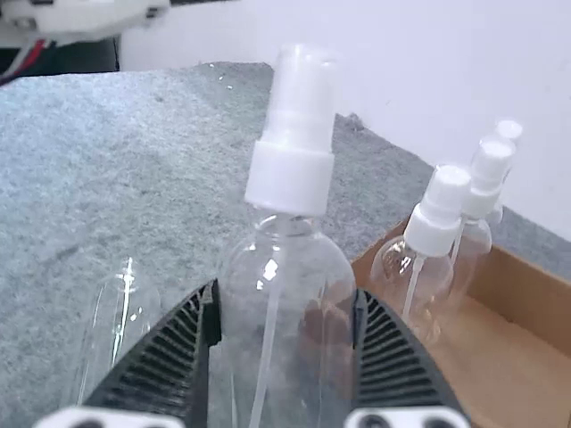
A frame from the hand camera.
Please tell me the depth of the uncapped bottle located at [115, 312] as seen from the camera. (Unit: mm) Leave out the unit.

257

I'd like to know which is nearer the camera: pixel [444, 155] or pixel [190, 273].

pixel [190, 273]

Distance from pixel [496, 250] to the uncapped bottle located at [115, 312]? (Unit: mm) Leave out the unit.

273

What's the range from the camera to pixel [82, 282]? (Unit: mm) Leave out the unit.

271

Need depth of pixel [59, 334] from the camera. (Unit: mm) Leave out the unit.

238

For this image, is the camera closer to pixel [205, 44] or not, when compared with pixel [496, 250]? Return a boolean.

False

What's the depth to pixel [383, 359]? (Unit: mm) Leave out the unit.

95

